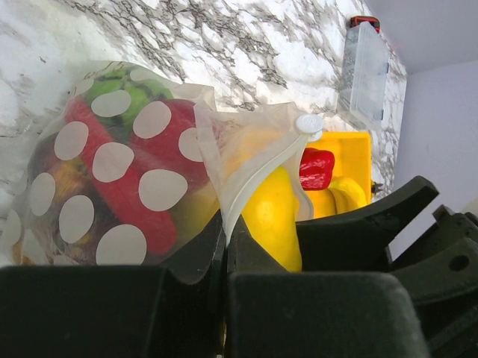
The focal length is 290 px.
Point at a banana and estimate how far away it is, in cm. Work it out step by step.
Location: (349, 195)
Endpoints: (334, 197), (361, 187)
Size in the image = sqrt((361 - 334)^2 + (197 - 187)^2) = 29 px
Real size ≈ 6.0 cm
Depth = focal length * real size / size in the image = 290 * 6.0 / 29 = 60.0 cm
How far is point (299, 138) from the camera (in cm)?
16.3
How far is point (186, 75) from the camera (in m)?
0.362
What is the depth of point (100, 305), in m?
0.030
